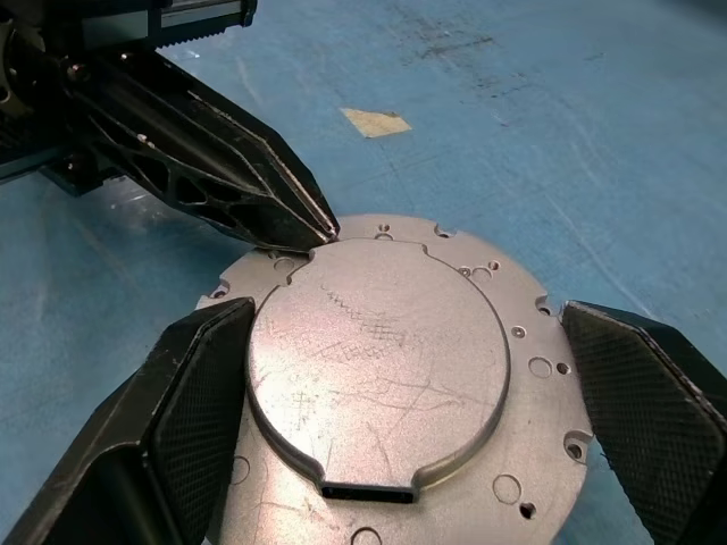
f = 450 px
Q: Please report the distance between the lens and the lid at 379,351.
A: about 0.089 m
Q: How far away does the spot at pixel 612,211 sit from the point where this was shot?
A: about 0.194 m
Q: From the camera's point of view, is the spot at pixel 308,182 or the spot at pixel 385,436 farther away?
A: the spot at pixel 308,182
